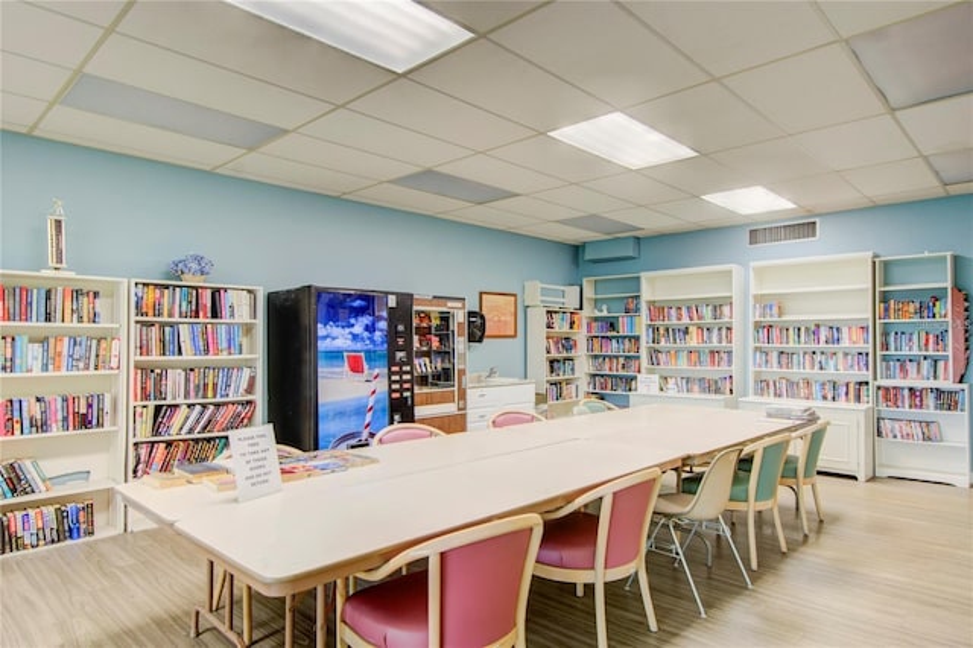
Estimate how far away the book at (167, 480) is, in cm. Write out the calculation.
Endpoints: (141, 480), (187, 480)
Real size ≈ 19.7 cm
Apparent size = 187 - 141 = 46 px
Focal length ≈ 580 px
Depth = focal length × real size / apparent size = 580 × 19.7 / 46 = 248.4 cm
